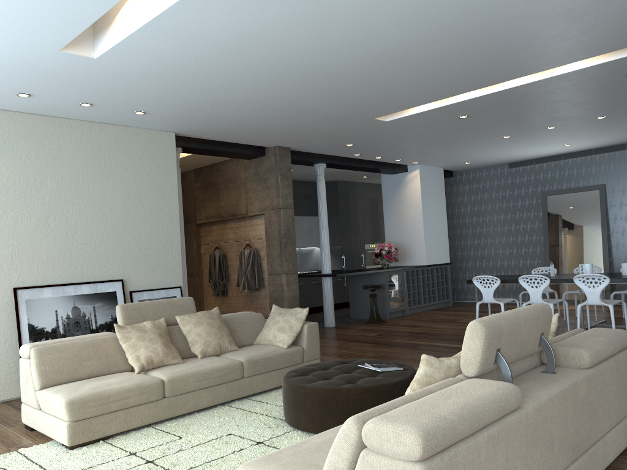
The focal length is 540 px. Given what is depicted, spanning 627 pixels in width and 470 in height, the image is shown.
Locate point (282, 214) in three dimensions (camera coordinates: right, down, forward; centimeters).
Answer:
(-47, -32, 834)

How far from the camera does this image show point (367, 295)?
10407mm

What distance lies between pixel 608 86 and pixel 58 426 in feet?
21.2

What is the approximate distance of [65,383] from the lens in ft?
14.1

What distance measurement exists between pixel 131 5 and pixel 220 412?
3264 mm

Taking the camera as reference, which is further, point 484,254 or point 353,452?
point 484,254

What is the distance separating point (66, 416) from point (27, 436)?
29.0 inches

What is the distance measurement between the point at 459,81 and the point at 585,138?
4850 mm

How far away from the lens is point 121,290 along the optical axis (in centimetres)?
639

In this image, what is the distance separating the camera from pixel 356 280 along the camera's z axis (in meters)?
10.6

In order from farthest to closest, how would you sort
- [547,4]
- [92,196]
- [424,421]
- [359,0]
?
1. [92,196]
2. [547,4]
3. [359,0]
4. [424,421]

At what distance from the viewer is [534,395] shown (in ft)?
8.04

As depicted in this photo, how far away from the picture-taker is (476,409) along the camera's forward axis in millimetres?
2002

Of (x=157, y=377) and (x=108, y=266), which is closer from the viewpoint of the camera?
(x=157, y=377)

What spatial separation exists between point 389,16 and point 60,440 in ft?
12.7

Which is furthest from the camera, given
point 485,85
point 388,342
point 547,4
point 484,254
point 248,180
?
point 484,254

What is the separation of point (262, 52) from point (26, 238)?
326 centimetres

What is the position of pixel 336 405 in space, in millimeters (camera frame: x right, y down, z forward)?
(158, 1170, 3725)

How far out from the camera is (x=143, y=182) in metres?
6.73

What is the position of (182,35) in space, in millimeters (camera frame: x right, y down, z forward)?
(-989, -1506, 4090)

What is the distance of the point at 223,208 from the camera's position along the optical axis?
937 cm

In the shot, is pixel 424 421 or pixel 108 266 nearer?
pixel 424 421

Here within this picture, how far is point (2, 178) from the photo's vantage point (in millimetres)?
5609
